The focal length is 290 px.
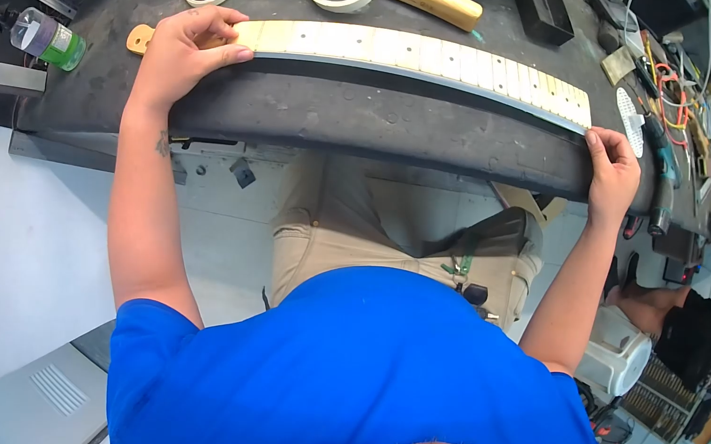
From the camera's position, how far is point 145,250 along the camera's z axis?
0.247 meters

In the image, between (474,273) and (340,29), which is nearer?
(340,29)

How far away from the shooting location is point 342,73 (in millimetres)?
293

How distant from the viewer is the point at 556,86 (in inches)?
10.94

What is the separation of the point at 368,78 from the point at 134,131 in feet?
0.862

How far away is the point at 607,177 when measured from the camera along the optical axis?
264 millimetres

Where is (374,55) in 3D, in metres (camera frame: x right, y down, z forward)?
(0.022, -0.174, 0.268)

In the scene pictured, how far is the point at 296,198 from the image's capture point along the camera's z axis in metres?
0.509

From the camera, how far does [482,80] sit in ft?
0.897

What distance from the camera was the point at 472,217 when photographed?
106.9cm

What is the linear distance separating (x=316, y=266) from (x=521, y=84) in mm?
420

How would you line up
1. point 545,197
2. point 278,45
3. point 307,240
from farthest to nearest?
point 545,197, point 307,240, point 278,45

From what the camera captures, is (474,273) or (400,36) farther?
(474,273)

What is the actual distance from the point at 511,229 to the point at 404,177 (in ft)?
1.597

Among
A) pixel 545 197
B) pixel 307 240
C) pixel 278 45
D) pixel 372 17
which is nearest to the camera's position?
pixel 278 45

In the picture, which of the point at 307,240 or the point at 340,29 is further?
the point at 307,240

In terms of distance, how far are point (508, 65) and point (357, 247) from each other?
1.228 ft

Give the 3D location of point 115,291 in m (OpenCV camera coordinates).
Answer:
(-0.291, 0.091, 0.255)

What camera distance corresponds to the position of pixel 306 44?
0.862ft

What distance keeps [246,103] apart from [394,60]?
0.171 m

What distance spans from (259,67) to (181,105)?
0.365ft

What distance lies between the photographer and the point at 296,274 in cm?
50.2

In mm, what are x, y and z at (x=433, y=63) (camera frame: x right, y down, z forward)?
(86, -169, 269)
